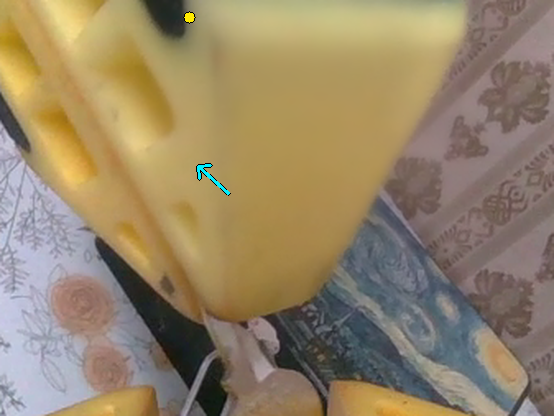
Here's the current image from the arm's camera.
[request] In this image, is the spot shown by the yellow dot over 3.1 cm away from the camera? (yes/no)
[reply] yes
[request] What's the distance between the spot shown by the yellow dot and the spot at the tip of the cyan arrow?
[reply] Roughly 1.5 cm.
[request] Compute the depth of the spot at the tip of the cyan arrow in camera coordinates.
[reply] Roughly 5.9 cm.
